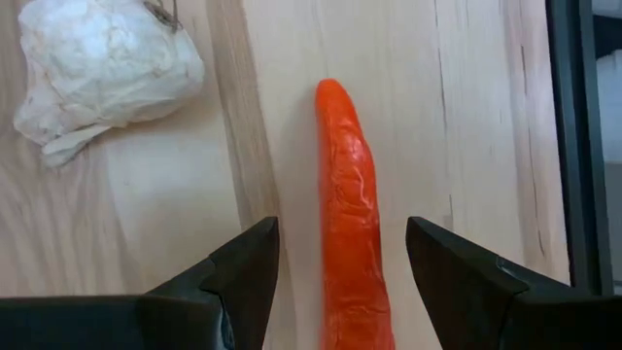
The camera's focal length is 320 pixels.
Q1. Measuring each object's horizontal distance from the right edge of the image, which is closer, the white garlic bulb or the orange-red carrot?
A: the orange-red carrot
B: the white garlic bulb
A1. A

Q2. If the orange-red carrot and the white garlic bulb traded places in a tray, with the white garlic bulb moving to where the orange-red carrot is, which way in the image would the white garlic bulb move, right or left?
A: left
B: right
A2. B

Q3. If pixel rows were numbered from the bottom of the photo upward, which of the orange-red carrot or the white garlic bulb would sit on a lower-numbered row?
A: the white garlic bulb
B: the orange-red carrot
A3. B

